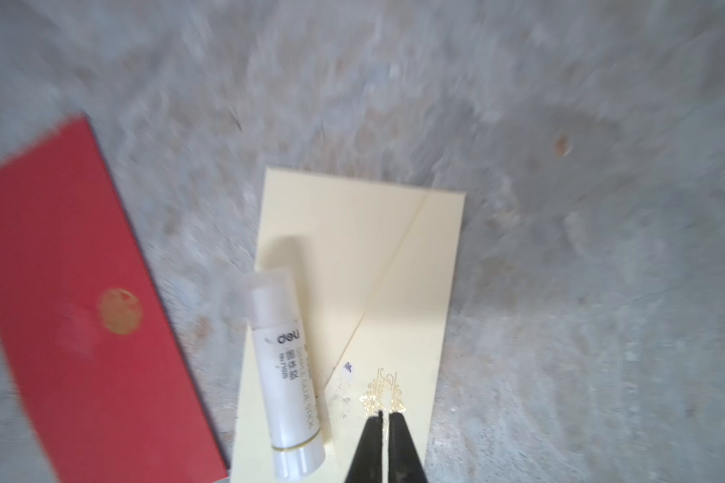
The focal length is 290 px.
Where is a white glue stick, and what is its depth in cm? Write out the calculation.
Pixel: (288, 381)
Edges: (260, 379), (309, 370)
Size in pixels = √((309 − 260)² + (379 − 370)²) = 50 px
True size ≈ 2.6 cm
Distance from the camera = focal length × true size ÷ size in pixels = 290 × 2.6 ÷ 50 = 15.1 cm
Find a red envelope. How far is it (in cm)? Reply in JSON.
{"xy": [69, 323], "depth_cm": 18.2}
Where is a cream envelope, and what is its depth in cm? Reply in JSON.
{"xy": [360, 238], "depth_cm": 16.0}
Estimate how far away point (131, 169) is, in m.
0.176
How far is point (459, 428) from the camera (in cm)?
16.1
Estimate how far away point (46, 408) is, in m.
0.188
